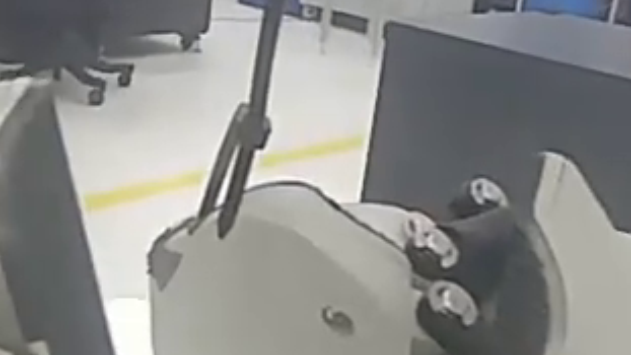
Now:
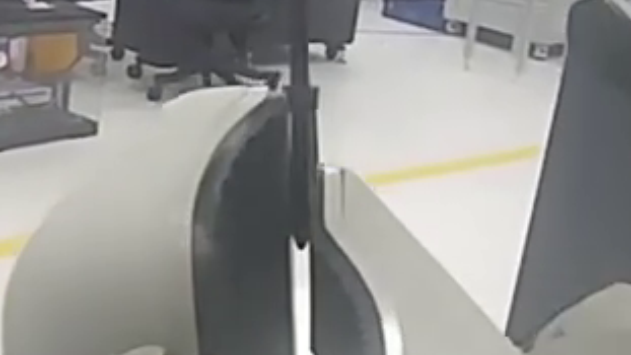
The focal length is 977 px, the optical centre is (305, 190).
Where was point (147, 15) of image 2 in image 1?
out of view
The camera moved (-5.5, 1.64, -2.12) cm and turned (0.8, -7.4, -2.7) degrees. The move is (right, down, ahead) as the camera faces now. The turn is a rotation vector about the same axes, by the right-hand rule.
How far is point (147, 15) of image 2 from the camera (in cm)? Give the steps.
Same point in image 1: out of view, so can't triangulate
Depth by eye ~ 381.0 cm
